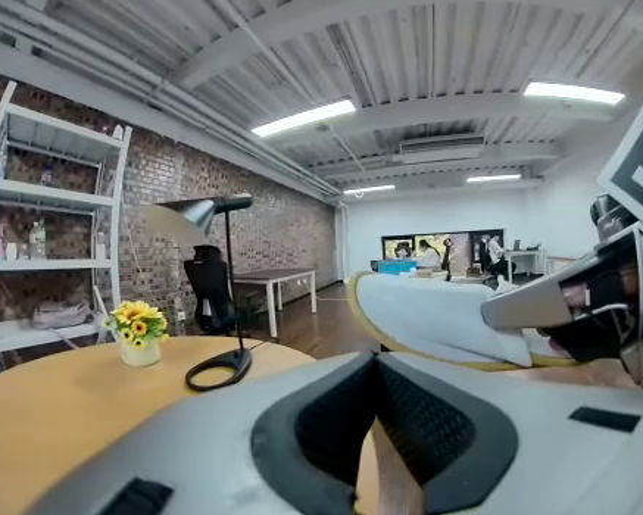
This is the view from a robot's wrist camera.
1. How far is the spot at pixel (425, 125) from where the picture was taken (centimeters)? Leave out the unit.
311
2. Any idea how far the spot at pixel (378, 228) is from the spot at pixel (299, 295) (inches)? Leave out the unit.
108
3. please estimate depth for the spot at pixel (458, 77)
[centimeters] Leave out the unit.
187
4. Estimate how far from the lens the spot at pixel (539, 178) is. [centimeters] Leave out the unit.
363
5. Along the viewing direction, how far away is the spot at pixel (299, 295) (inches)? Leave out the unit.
202
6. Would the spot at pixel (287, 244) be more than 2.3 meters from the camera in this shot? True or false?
true
